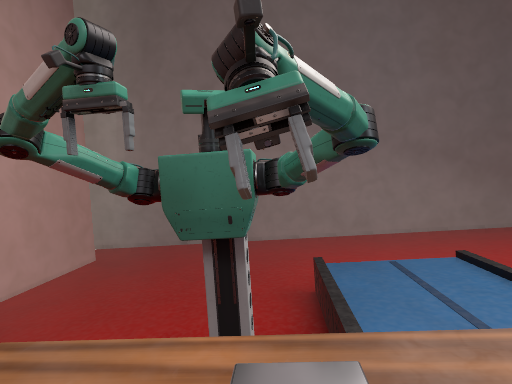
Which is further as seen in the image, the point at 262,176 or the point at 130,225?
the point at 130,225

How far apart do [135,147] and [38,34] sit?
6.945 feet

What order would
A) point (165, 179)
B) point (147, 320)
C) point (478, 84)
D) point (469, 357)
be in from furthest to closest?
point (478, 84), point (147, 320), point (165, 179), point (469, 357)

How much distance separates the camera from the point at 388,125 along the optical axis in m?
5.113

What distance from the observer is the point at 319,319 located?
7.320 ft

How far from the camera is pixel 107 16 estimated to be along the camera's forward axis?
5.419 metres

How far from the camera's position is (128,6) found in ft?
17.656

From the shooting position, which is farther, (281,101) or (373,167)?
(373,167)

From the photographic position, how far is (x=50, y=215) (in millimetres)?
3832

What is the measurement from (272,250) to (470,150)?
147.24 inches

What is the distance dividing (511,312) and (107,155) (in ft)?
19.129

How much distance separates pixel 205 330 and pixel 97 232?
14.094 feet

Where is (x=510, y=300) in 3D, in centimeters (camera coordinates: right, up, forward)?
(149.1, -63.6, 175.3)

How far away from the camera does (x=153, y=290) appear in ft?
10.242

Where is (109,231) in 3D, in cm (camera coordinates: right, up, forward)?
(-273.1, -73.6, 557.8)

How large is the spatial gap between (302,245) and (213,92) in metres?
4.003

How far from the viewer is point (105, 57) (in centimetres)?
60.2

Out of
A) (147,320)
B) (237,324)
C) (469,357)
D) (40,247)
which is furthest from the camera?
(40,247)

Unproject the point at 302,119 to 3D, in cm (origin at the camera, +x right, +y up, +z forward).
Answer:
(4.8, 7.5, 31.2)

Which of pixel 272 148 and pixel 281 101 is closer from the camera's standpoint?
pixel 281 101

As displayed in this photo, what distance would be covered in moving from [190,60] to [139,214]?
2.934 m

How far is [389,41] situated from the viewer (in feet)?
16.592

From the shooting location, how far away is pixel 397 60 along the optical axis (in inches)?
199.18
